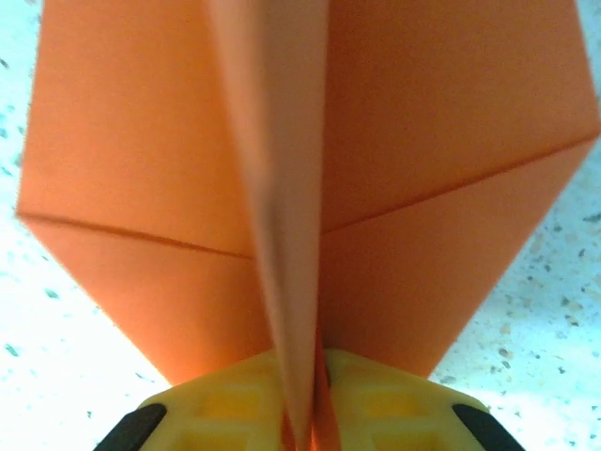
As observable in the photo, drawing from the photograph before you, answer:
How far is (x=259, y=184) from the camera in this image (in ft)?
0.255

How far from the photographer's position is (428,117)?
0.071 m

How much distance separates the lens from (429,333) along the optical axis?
8.7 centimetres

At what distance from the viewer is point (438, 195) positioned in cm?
7.6

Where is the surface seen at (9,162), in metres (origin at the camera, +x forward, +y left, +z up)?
(0.085, 0.068, 0.016)

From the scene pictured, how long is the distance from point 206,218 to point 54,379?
0.075 meters

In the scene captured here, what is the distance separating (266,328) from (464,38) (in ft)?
0.245

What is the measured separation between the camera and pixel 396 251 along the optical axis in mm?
81

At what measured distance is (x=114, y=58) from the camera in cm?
7.3

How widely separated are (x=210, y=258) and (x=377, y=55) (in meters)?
0.056

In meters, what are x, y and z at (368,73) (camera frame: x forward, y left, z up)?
(0.070, -0.013, 0.030)

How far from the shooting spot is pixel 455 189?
7.5cm

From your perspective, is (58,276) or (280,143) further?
(58,276)

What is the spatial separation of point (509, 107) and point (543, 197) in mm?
20

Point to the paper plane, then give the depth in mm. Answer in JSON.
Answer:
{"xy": [423, 141], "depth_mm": 73}

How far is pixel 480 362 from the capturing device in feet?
0.295
